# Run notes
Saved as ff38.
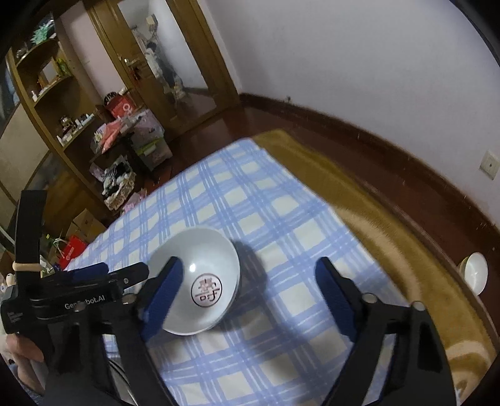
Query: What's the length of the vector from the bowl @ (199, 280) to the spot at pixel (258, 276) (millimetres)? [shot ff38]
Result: 69 millimetres
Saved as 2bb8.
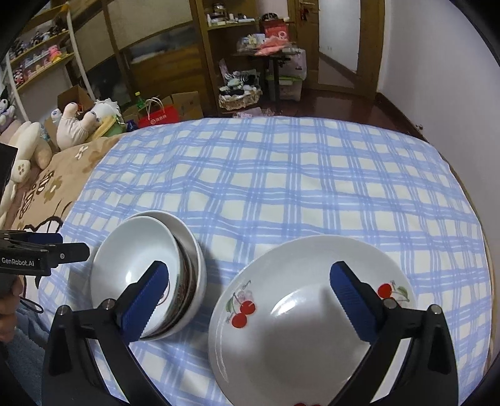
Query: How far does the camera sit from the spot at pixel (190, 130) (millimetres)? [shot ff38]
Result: 1799 millimetres
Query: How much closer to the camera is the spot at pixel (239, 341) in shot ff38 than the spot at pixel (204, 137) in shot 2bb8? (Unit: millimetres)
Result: 199 millimetres
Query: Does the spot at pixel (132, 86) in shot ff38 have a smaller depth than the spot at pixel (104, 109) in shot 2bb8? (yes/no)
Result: no
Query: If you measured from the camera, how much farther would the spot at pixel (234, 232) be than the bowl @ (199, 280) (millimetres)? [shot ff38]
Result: 34 millimetres
